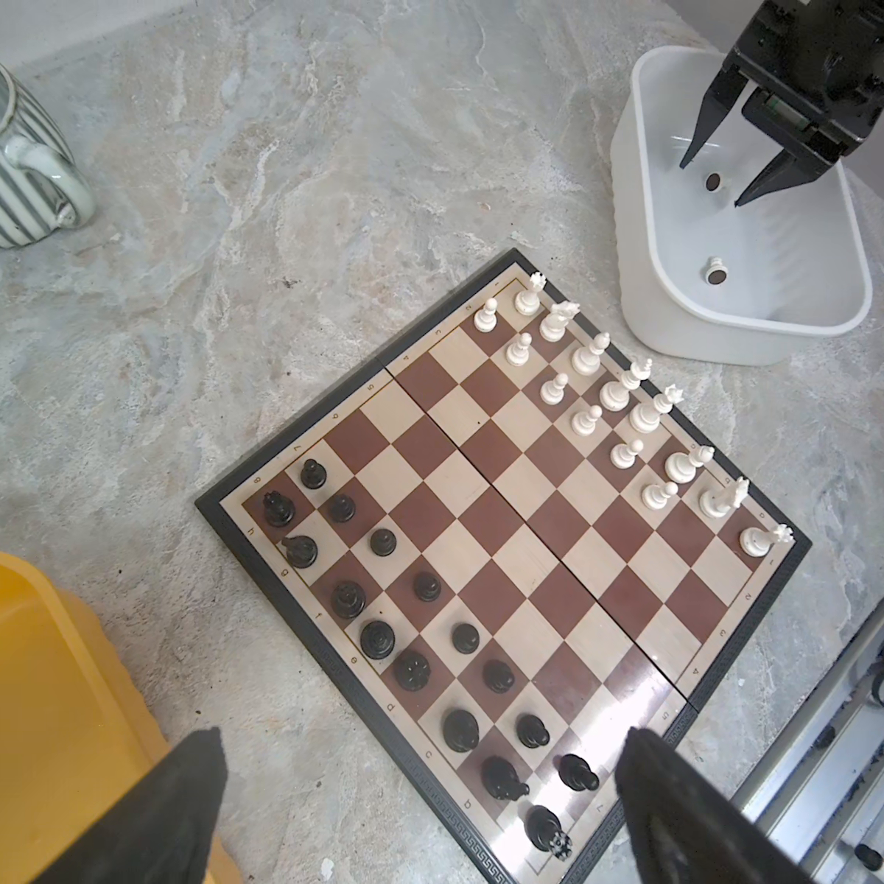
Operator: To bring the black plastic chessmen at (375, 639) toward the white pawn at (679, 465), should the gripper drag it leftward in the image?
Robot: no
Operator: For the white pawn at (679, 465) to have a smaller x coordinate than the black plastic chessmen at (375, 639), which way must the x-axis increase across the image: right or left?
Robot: left
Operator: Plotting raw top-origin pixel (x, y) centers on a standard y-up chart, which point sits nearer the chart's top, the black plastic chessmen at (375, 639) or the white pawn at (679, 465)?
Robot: the black plastic chessmen
